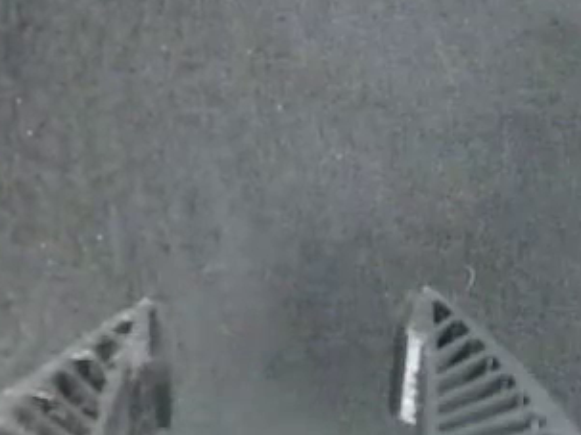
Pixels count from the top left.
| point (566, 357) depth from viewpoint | 195mm |
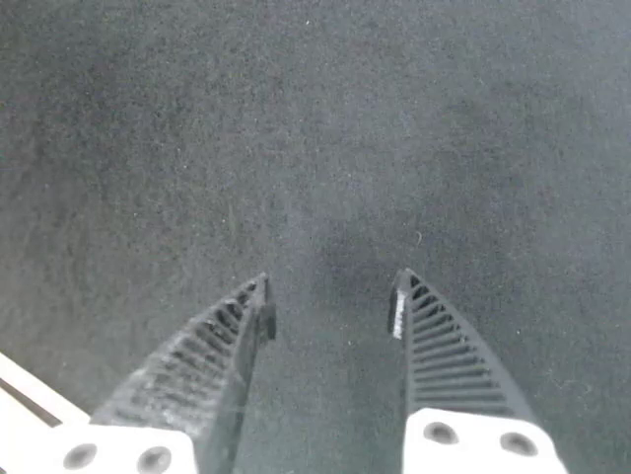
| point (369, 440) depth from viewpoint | 172mm |
